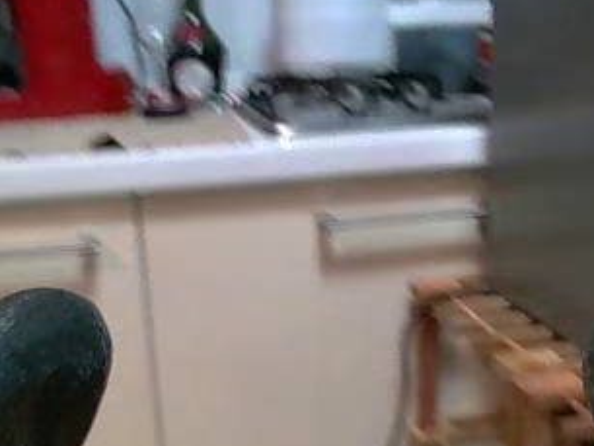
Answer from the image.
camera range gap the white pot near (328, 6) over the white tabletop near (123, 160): 0.300 m
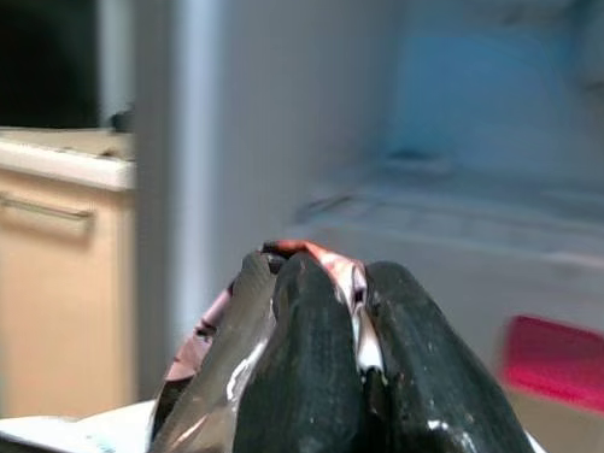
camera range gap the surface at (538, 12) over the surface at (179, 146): 0.234 m
